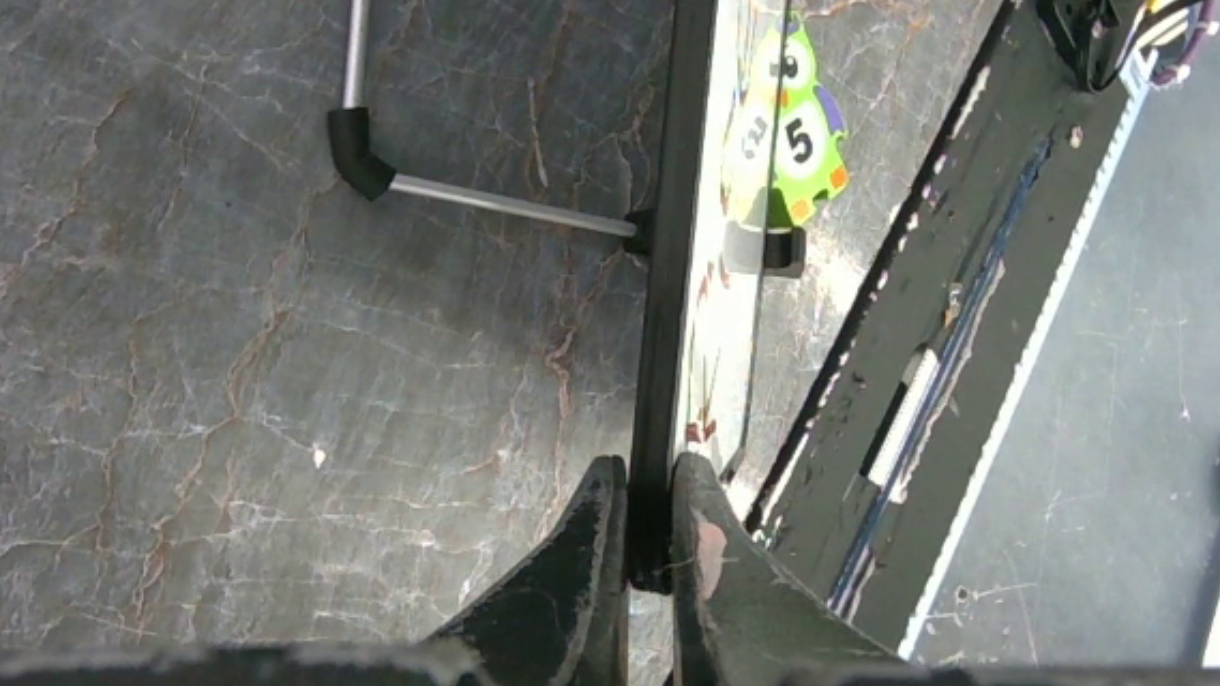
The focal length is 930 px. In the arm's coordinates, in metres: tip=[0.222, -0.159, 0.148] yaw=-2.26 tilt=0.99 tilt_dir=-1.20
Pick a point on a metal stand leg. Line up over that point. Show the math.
Metal stand leg: at (372, 176)
Going straight down, the gripper lands at: (356, 402)
Gap right in the picture ≈ 0.005 m
Gap up in the picture ≈ 0.064 m
Picture right, in the arm's axes = (cos(yaw), sin(yaw)) = (cos(-2.26), sin(-2.26)) = (-0.636, -0.772)
Picture up, in the arm's axes = (-sin(yaw), cos(yaw)) = (0.772, -0.636)
Move = gap right × picture right + gap up × picture up = 0.005 × (-0.636, -0.772) + 0.064 × (0.772, -0.636) = (0.046, -0.045) m
New position = tip + move = (0.222, -0.159) + (0.046, -0.045) = (0.268, -0.204) m
Distance to move = √(0.046² + (-0.045)²) = 0.064 m
Lined up before moving (within 0.02 m)? 0.064 ≥ 0.02, so no
